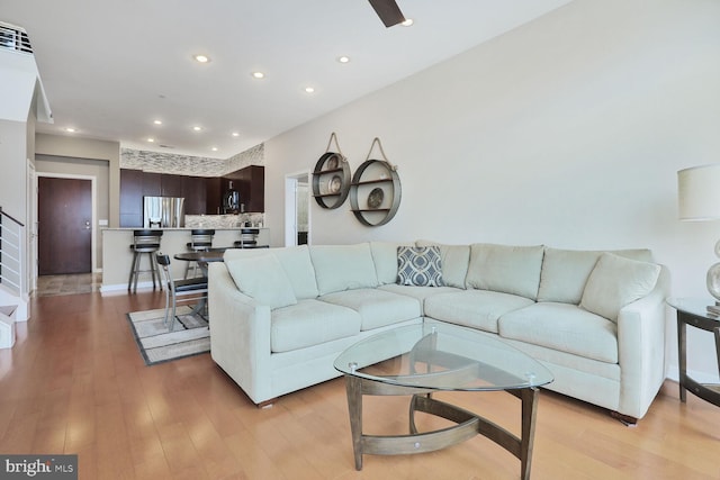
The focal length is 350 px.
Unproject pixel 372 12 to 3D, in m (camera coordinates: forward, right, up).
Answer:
(3.02, 0.11, 1.95)

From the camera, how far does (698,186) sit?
2033 mm

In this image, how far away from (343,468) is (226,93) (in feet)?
15.7

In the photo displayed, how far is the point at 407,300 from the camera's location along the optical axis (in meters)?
2.98

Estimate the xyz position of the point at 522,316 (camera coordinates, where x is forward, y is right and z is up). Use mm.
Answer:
(2402, 1106, -520)

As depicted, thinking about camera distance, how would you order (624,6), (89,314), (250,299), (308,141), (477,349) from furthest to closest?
(308,141) → (89,314) → (624,6) → (250,299) → (477,349)

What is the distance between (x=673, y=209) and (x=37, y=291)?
8157mm

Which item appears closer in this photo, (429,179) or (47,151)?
(429,179)

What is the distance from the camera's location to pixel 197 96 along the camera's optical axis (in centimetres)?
493

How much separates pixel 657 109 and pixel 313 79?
3454 mm

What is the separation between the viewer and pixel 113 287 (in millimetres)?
5793

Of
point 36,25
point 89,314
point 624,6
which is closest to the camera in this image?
point 624,6

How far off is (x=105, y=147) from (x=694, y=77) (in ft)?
30.5

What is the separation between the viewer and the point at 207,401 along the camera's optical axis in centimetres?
222

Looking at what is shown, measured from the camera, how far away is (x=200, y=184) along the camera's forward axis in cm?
900

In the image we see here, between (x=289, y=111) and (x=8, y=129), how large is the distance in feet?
11.4

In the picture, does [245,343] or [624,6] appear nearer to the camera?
[245,343]

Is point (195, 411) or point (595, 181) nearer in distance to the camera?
point (195, 411)

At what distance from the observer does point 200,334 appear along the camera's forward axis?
354cm

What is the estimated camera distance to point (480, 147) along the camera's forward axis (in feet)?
11.9

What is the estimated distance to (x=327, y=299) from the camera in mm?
2977

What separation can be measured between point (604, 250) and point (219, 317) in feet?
9.87

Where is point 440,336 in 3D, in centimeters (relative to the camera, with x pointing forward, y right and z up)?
(210, 48, -58)
